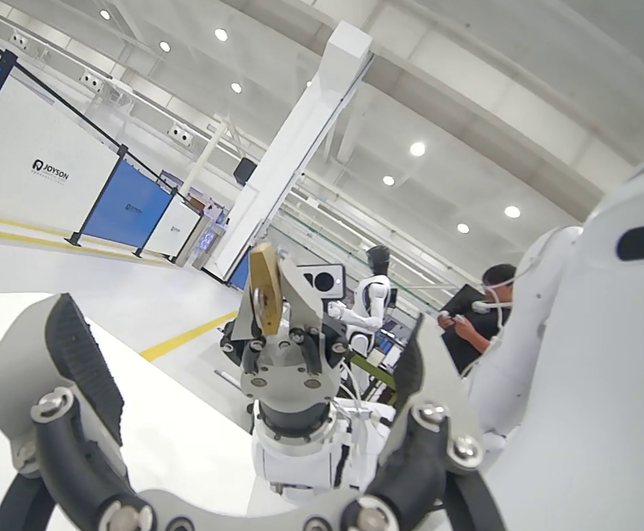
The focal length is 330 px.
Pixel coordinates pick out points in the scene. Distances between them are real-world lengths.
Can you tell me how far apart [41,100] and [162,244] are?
9.413 feet

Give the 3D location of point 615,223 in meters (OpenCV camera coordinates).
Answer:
(0.217, -0.031, 0.273)

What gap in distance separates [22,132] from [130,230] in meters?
1.979

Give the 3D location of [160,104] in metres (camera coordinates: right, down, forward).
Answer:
(-2.992, -3.054, 5.937)

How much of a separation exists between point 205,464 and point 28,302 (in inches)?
18.70

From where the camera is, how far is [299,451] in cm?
26.6

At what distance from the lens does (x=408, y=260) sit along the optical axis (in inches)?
256.62

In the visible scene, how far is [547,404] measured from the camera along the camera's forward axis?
254mm

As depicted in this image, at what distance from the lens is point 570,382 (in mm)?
245

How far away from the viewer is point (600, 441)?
0.200 metres

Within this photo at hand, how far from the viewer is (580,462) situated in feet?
0.660

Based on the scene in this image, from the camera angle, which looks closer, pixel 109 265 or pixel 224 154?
pixel 109 265

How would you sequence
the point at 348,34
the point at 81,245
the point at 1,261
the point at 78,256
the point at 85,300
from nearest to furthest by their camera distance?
the point at 1,261, the point at 85,300, the point at 78,256, the point at 81,245, the point at 348,34

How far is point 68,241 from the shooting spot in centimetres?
290.9

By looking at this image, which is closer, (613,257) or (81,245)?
(613,257)

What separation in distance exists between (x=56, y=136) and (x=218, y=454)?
2.945 metres

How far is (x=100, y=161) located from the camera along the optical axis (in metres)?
2.888
